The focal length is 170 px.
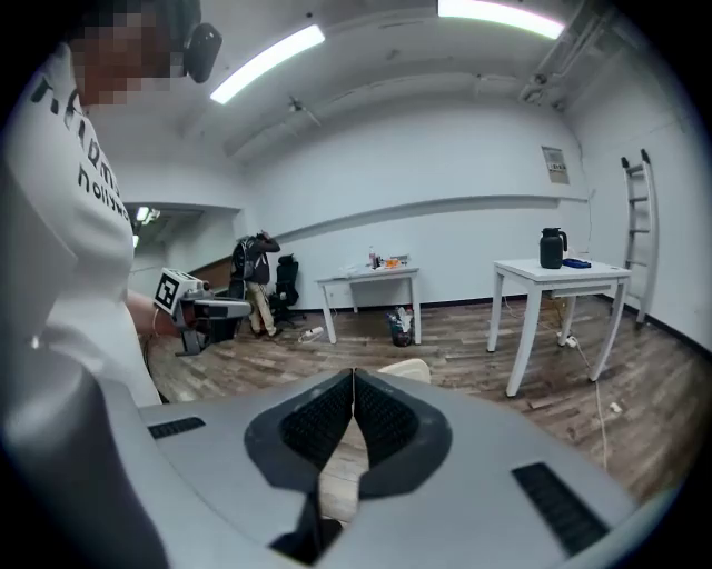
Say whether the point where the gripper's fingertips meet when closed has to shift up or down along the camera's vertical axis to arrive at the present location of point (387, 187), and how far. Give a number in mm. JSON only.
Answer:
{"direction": "up", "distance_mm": 1375}

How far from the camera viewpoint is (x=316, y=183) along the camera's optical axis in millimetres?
2237

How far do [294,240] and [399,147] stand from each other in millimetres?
2115

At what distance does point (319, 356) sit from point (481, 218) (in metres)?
2.61

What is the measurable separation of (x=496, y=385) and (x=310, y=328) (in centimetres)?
216.0

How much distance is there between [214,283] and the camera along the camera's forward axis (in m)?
3.44

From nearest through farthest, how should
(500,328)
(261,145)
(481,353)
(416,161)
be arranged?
(481,353), (500,328), (416,161), (261,145)

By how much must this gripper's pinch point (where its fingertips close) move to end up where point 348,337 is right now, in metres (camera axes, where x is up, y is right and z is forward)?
(-0.528, -0.051, 1.827)

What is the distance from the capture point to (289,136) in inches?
83.71

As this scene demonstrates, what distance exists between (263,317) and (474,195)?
3180 mm

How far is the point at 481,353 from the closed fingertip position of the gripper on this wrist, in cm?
160.8

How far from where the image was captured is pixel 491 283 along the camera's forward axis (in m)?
1.98

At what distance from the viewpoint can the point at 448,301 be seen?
222.5cm

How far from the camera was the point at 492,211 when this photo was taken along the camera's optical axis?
1755 millimetres

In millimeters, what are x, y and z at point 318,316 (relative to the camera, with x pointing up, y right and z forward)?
(-469, -580, 2735)

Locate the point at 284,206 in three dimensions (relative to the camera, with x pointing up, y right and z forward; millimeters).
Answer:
(1338, -1133, 2478)

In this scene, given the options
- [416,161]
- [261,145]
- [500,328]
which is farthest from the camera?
[261,145]

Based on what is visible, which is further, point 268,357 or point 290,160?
point 290,160

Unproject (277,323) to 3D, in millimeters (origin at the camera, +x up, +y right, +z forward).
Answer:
(-589, -1243, 2585)

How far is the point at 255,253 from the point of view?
6.287 ft

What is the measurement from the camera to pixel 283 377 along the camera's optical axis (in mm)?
1350

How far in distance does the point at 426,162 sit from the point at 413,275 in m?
1.59

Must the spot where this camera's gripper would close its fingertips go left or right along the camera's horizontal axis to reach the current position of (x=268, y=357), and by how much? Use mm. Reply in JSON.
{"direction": "left", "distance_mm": 950}

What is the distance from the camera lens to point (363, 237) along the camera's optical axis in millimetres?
2359

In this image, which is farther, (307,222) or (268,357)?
(307,222)

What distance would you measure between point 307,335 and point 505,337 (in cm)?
224.0

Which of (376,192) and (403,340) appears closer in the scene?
(403,340)
